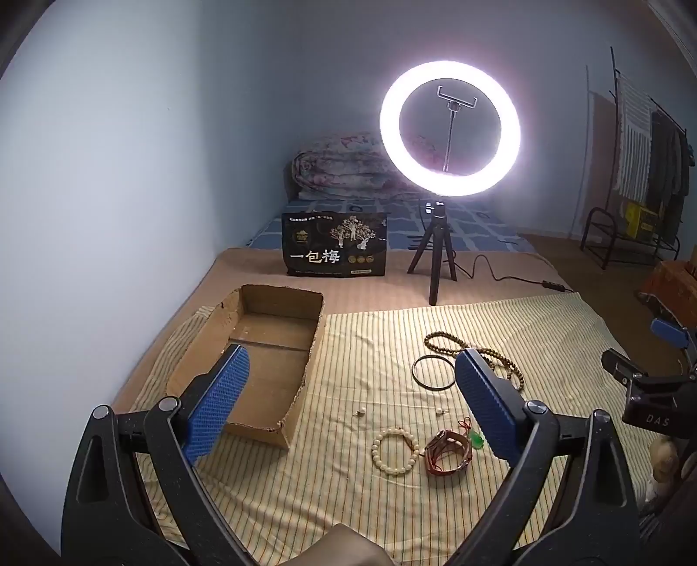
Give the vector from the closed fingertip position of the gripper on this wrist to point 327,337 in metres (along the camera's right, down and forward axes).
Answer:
(-0.036, 0.070, 0.312)

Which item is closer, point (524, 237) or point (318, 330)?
point (318, 330)

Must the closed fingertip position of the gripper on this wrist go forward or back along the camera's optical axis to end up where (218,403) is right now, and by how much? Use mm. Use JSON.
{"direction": "back", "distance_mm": 50}

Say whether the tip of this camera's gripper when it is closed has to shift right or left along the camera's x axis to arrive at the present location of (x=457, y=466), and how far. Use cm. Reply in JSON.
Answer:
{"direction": "right", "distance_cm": 12.5}

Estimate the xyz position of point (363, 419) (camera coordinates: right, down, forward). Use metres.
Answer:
(0.018, 0.184, 0.305)

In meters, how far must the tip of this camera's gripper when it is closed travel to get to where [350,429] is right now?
0.226

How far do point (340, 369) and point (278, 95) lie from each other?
1.159 metres

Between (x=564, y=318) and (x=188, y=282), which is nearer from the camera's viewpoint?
(x=564, y=318)

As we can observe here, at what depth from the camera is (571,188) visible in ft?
4.946

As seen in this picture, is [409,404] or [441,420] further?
[409,404]

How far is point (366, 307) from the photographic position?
51.9cm

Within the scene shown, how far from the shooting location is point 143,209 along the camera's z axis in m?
0.390

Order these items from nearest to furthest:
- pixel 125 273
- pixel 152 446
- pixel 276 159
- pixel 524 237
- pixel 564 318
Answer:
pixel 152 446
pixel 125 273
pixel 564 318
pixel 276 159
pixel 524 237

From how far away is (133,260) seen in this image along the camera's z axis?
14.87 inches

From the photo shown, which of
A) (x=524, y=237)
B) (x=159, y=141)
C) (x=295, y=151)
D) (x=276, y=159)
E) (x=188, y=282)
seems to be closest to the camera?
(x=159, y=141)

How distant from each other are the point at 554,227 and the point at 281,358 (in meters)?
2.269

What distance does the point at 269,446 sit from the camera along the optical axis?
0.876 ft

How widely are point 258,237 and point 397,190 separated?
700mm

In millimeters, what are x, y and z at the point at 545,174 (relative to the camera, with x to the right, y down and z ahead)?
(1472, -751, 1506)

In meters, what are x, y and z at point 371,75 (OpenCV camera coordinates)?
(0.132, -1.156, 1.237)

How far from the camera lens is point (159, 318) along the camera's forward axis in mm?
446

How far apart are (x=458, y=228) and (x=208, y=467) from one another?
1.006 metres

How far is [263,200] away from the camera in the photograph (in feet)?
3.220

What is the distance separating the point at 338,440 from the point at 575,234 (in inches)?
96.86

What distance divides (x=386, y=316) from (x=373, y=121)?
1317 millimetres

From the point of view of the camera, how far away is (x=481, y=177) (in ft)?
1.394

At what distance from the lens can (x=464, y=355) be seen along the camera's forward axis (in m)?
0.100
